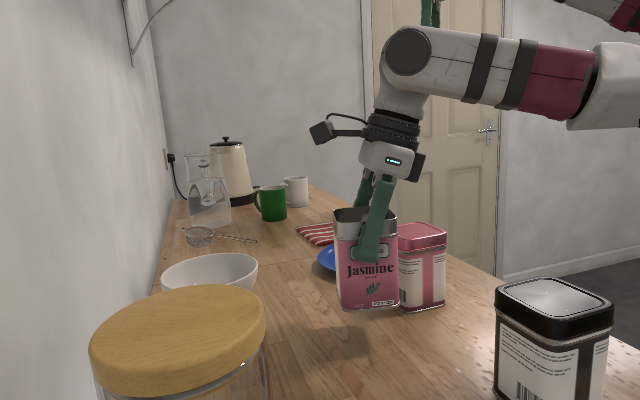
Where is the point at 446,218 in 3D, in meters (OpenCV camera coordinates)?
(0.732, 0.107, 2.233)

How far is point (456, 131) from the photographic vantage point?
2158 millimetres

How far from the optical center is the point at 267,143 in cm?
183.0

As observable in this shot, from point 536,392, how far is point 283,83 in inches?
65.47

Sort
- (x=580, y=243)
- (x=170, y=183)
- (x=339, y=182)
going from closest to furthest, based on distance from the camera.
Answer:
1. (x=170, y=183)
2. (x=339, y=182)
3. (x=580, y=243)

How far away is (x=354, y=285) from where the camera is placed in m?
0.462

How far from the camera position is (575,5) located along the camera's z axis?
0.798 m

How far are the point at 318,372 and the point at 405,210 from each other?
69.29 inches

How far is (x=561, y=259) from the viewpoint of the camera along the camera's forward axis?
258.3cm

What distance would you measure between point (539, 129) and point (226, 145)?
192.7 centimetres

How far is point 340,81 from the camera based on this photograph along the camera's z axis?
1885 mm

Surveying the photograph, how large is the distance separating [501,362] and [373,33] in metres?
1.801

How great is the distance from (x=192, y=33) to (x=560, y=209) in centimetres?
239.2

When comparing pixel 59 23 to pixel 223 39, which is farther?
pixel 223 39

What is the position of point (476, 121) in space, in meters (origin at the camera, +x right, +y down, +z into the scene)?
(0.885, -0.444, 2.183)

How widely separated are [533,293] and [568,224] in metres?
2.606

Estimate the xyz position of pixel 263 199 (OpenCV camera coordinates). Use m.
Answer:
(-0.162, -0.001, 1.110)

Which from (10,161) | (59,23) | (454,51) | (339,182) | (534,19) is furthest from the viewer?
(534,19)

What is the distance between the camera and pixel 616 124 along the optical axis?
357 millimetres

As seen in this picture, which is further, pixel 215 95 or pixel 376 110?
pixel 215 95

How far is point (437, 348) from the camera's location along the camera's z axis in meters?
0.484

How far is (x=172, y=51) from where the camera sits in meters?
1.634

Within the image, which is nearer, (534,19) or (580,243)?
(534,19)
